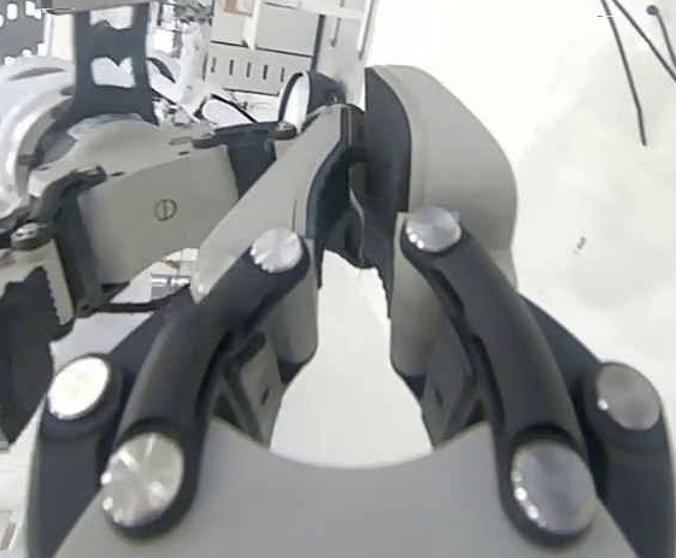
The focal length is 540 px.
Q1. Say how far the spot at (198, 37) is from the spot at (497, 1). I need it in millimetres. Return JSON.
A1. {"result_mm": 2998}

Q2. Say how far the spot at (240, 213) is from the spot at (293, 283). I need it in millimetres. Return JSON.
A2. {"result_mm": 22}

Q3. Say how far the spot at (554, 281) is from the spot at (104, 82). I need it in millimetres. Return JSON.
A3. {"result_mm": 277}

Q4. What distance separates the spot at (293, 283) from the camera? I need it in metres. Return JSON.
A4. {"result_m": 0.086}

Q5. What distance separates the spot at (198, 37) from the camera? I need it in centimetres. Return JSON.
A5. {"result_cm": 295.7}

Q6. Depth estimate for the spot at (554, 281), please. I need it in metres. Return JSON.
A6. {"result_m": 0.339}

